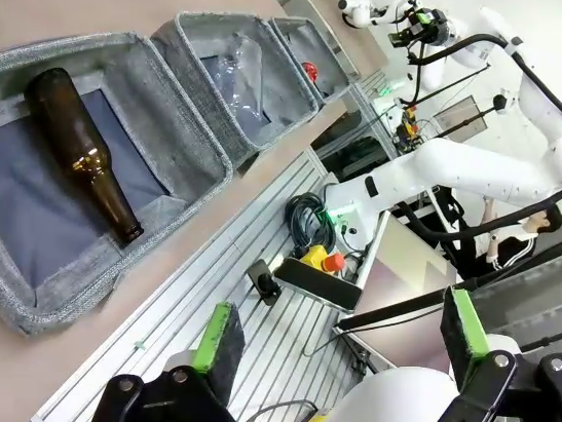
**Looking at this photo, would you say the Can basket at 324,65 is nearer to the camera than the point at 83,258? True or false?**
False

**Find the distance between the point at 267,267 and the camera.**
It's roughly 759 mm from the lens.

**Depth of the point at 113,358 from the viewer?**
Depth: 442 mm.

**Camera distance of the point at 416,273?**
Approximately 1145 mm.

